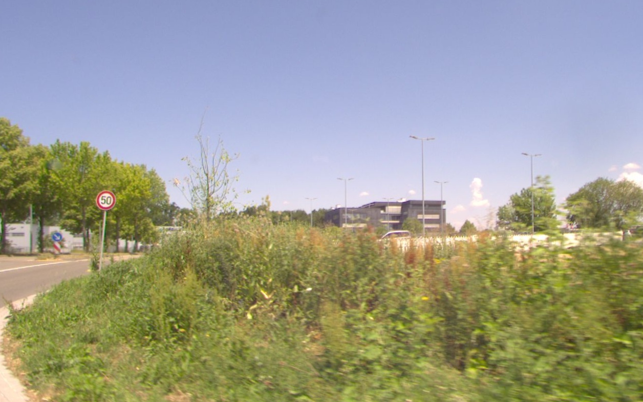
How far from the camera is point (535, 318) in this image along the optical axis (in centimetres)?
454

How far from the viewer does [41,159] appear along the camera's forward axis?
4383 centimetres

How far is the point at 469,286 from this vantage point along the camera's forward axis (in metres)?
5.03

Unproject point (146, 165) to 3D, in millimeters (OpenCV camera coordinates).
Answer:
(-22229, -4253, 67238)

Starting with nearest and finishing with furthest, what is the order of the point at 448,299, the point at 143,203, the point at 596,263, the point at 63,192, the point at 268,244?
the point at 596,263 < the point at 448,299 < the point at 268,244 < the point at 63,192 < the point at 143,203

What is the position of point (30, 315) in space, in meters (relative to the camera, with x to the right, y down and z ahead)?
(-4.83, 1.85, 8.76)

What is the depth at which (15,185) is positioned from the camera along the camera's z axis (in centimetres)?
4147

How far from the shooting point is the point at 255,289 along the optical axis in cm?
837

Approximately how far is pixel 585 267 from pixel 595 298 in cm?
47

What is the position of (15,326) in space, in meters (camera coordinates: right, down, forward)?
(-4.65, 1.87, 8.02)

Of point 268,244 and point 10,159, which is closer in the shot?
point 268,244

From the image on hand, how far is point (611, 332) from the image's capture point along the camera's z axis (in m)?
4.65

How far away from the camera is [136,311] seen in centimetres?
755

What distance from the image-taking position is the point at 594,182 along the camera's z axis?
224ft

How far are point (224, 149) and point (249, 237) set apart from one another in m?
6.13

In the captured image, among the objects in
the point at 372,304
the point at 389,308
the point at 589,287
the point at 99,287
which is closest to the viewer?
the point at 589,287

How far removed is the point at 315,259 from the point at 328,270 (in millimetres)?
951

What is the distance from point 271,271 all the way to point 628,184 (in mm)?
73737

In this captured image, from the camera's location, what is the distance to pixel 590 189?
224ft

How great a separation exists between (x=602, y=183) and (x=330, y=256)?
237ft

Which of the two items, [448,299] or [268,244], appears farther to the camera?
[268,244]

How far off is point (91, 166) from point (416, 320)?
3890cm

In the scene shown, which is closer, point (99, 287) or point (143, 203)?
point (99, 287)
